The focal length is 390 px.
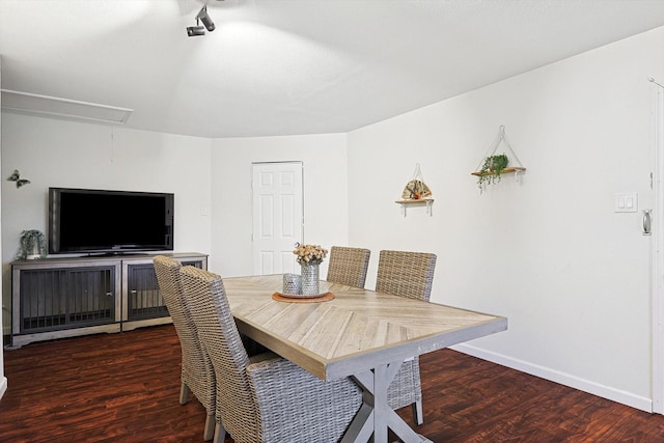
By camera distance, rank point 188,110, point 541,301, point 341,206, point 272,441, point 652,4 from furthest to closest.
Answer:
point 341,206 > point 188,110 > point 541,301 > point 652,4 > point 272,441

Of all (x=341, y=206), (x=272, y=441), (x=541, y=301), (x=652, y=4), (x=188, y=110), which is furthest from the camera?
(x=341, y=206)

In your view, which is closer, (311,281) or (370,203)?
(311,281)

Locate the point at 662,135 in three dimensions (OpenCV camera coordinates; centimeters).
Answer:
(202, -53, 236)

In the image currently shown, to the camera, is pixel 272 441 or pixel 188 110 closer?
pixel 272 441

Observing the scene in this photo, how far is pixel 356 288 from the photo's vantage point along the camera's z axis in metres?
2.59

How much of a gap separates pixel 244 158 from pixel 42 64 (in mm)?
2553

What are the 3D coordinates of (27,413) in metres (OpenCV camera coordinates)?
(-1.87, 1.18, 2.37)

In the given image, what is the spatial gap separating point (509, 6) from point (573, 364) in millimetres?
2408

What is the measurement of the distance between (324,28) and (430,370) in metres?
2.59

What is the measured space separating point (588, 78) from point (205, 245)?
4472mm

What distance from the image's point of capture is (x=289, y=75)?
309 cm

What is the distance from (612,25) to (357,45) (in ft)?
5.07

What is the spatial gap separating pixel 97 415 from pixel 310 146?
371 centimetres

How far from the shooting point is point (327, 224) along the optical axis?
16.8 feet

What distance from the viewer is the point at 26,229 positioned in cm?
407

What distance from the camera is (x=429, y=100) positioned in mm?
3740

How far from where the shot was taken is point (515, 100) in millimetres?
3145

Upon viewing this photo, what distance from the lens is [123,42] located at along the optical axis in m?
2.51

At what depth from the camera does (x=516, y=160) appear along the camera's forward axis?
10.3 ft

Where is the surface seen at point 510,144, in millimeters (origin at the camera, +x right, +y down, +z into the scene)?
(1470, -631, 3174)

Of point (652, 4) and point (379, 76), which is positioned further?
point (379, 76)

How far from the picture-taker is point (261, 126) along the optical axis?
4664 millimetres
